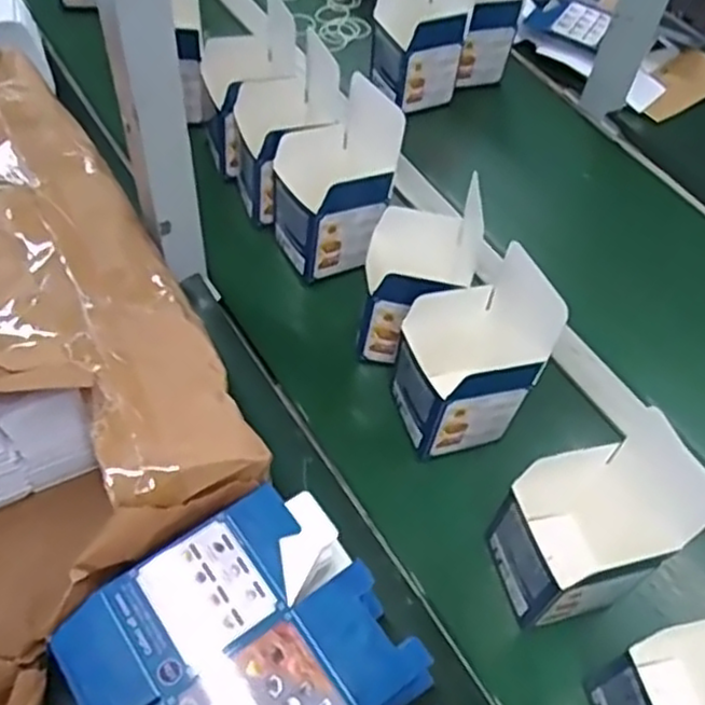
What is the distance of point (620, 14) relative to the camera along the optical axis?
2.655 ft

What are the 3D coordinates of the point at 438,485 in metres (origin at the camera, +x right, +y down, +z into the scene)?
(0.074, 0.115, 0.638)

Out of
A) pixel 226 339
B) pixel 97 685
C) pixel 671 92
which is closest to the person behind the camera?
pixel 97 685

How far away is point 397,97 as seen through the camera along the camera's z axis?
887 millimetres

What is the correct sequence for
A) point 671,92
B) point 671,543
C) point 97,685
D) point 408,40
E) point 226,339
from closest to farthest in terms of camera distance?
point 97,685
point 671,543
point 226,339
point 408,40
point 671,92

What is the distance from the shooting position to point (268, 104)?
0.749 m

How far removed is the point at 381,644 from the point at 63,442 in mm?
281

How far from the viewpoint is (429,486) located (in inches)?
25.08

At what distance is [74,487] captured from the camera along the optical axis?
0.589 metres

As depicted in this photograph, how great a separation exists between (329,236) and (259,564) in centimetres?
33.6

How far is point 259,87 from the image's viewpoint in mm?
740

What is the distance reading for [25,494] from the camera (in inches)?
22.89

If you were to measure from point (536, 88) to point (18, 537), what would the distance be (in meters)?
0.775

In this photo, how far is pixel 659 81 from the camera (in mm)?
950

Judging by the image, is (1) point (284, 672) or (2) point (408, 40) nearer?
(1) point (284, 672)

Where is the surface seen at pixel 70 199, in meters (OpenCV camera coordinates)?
(-0.242, -0.131, 0.634)

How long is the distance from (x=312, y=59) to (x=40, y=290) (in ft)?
1.102

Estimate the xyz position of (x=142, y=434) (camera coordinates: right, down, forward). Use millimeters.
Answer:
(-145, 57, 512)

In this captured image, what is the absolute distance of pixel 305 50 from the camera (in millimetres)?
719

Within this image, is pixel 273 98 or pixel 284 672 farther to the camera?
pixel 273 98

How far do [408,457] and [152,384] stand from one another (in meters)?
0.229

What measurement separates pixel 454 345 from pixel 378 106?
224 mm

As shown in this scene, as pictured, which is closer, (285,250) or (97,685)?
(97,685)
